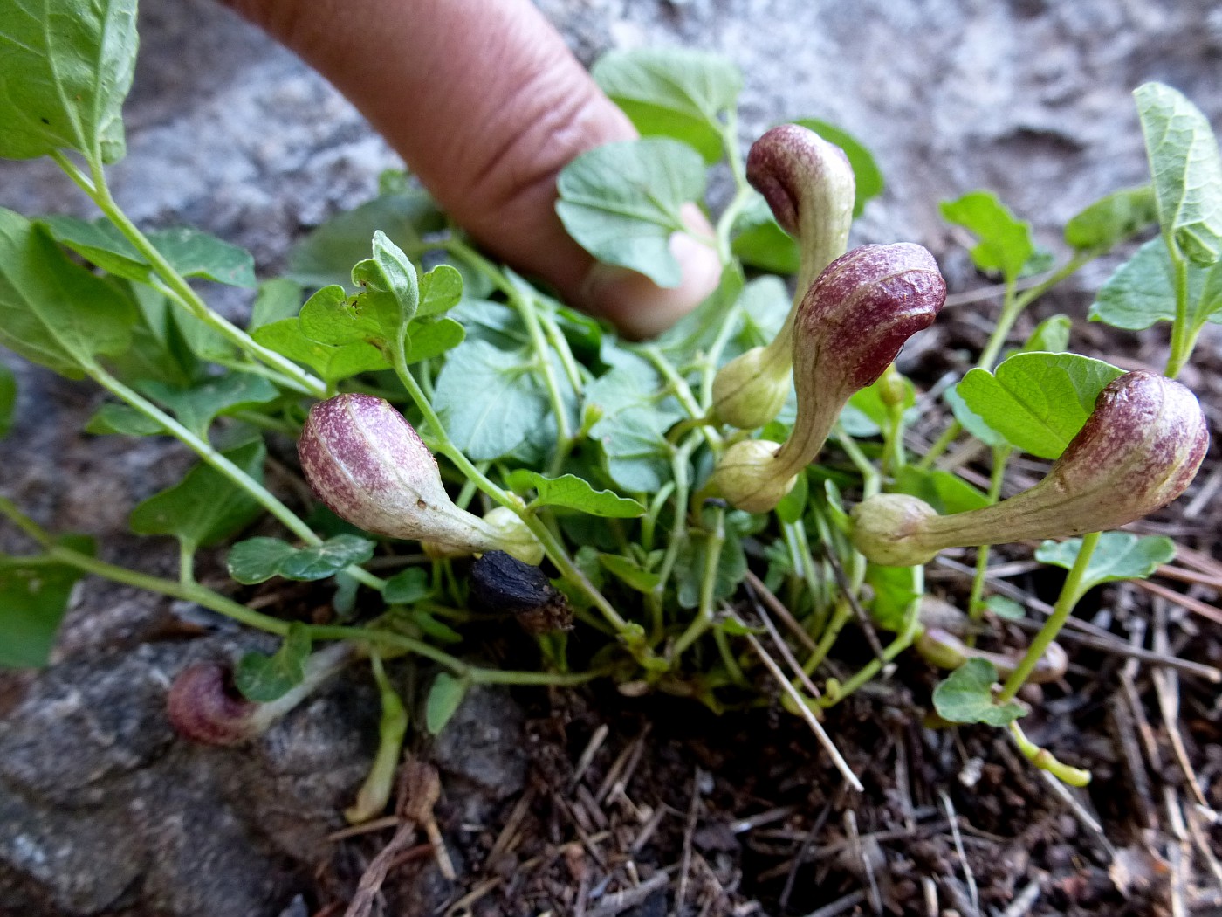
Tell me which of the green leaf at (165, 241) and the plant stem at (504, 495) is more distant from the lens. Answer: green leaf
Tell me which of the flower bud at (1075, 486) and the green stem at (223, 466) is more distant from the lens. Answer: green stem
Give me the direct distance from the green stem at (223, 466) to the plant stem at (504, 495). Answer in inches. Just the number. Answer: 1.4
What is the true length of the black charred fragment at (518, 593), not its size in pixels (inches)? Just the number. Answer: 0.4
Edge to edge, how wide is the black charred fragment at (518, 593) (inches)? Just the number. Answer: 0.2
